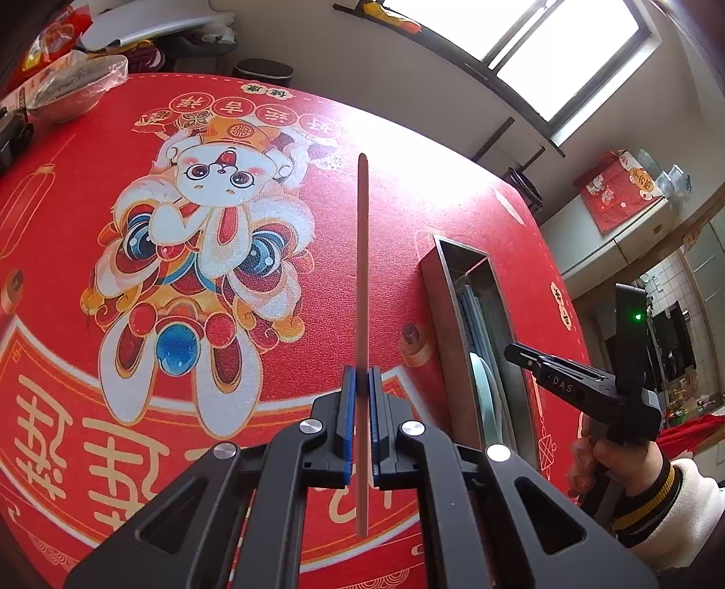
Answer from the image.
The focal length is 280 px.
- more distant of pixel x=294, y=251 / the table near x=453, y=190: The table near x=453, y=190.
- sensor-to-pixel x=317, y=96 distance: 43.5 cm.
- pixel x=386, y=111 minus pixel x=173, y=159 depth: 85.0 cm.
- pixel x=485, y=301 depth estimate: 32.0 cm.
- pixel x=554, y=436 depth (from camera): 29.8 cm.
